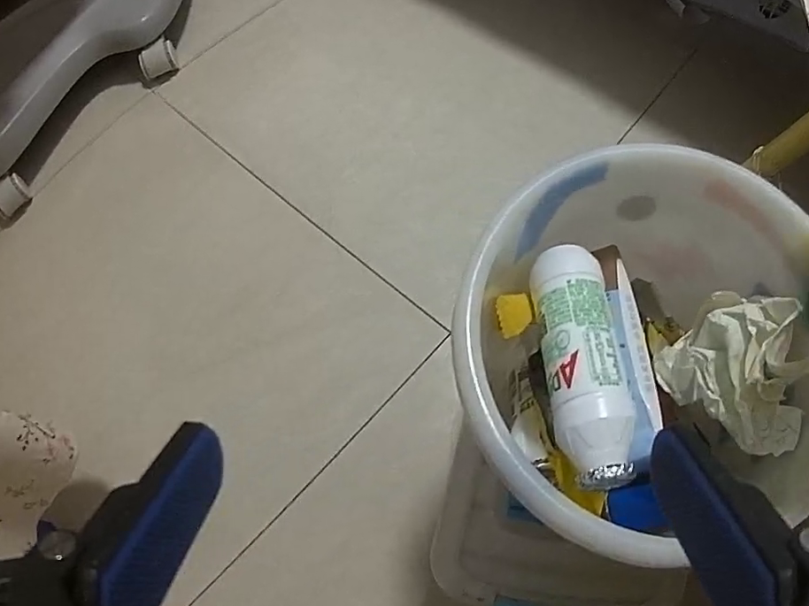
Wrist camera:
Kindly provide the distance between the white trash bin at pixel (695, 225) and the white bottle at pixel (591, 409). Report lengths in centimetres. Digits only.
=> 12.3
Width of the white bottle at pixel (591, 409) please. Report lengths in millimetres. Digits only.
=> 32
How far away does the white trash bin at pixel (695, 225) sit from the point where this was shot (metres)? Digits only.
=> 0.266
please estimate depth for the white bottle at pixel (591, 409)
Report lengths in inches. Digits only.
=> 8.3
